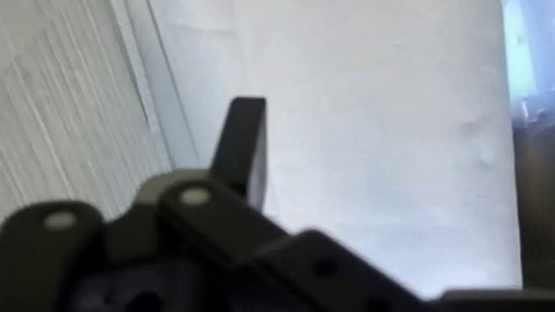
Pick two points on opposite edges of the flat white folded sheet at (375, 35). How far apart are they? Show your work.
Physical size ~ 7.9 cm
Opposite edges: (244, 49), (501, 22)
Size in pixels = sqrt((501 - 244)**2 + (49 - 22)**2) = 258 px
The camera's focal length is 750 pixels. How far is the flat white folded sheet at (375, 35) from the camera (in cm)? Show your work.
Depth = focal length * physical size / size in pixels = 750 * 7.9 / 258 = 23.0 cm
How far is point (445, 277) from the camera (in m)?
0.266
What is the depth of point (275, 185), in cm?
25.0
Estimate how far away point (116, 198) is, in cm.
24.0
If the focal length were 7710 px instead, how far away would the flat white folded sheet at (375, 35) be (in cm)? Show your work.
Depth = focal length * physical size / size in pixels = 7710 * 7.9 / 258 = 236.1 cm
